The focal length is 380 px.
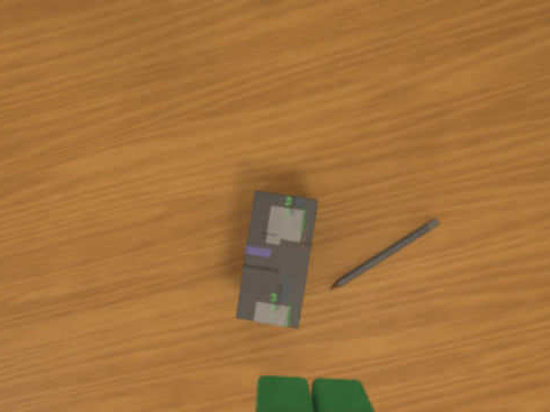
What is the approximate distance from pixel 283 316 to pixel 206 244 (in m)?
0.110

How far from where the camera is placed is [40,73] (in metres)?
0.363

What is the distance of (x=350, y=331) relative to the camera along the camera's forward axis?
1.191 feet

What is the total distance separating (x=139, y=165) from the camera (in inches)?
14.29

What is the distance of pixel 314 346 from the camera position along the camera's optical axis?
1.195 feet

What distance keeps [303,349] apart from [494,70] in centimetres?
31.0

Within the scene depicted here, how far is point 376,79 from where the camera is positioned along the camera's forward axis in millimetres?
356

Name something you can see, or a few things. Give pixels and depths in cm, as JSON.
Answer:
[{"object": "pencil", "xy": [386, 253], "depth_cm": 35.3}, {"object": "box", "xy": [276, 259], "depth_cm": 29.4}]

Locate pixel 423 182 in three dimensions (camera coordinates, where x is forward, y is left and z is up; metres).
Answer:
(0.358, -0.135, 0.021)

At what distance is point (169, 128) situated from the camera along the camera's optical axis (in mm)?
361

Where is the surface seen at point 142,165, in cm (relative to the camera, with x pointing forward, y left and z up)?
(36.3, 12.7, 3.9)

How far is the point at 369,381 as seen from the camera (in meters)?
0.364

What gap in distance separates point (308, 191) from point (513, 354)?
0.239 m

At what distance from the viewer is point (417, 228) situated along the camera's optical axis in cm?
35.9

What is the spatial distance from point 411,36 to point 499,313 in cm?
26.5
